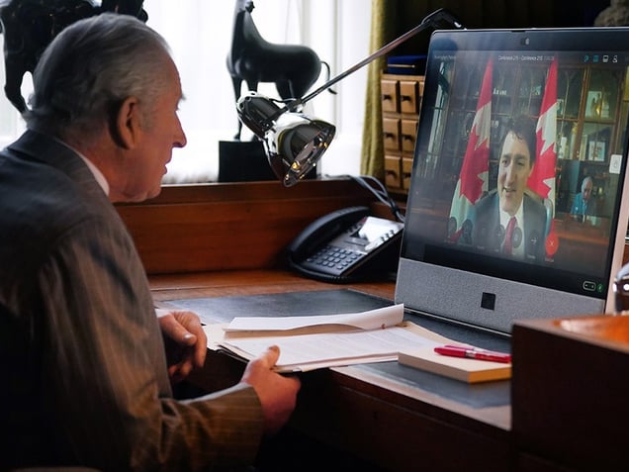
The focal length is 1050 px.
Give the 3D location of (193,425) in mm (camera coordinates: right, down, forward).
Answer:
(-147, 231, 1277)

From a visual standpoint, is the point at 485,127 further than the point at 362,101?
No

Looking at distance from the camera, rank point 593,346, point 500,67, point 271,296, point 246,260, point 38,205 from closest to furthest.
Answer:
point 593,346 < point 38,205 < point 500,67 < point 271,296 < point 246,260

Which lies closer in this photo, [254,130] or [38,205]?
[38,205]

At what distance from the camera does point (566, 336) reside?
1.02 meters

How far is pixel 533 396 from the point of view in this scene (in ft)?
3.53

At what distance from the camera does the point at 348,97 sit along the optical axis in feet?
9.04

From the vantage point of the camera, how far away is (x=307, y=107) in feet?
8.62

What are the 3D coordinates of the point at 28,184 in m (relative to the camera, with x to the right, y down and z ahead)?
(-0.36, -0.06, 1.31)

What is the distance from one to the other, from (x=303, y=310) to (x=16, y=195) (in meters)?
0.67

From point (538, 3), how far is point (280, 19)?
72cm

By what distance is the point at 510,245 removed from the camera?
1621mm

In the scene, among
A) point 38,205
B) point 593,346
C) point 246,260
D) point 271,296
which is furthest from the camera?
point 246,260

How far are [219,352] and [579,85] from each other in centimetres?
66

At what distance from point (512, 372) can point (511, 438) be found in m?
0.08

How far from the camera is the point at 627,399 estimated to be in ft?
3.17

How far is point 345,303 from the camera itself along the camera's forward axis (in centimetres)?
191

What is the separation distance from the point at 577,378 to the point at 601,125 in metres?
0.60

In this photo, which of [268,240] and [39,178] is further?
[268,240]

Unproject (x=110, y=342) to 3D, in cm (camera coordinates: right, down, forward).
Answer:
(-23, 12, 120)

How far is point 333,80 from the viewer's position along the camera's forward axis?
190 centimetres

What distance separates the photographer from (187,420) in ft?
4.20
